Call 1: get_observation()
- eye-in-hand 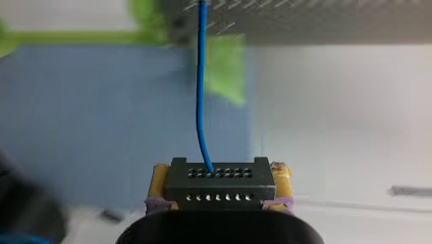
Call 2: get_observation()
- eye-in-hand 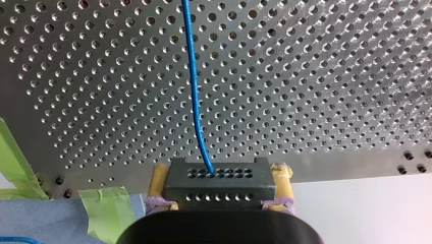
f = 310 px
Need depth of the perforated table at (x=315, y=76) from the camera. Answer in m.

approx. 0.354 m

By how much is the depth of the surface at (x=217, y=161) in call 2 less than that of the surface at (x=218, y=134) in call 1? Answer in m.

0.196 m

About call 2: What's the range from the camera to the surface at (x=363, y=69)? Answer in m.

approx. 0.354 m

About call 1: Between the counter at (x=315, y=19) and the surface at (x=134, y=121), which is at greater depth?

the surface at (x=134, y=121)

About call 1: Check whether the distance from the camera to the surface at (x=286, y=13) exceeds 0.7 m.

no

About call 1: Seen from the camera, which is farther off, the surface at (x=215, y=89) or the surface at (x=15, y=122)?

the surface at (x=15, y=122)

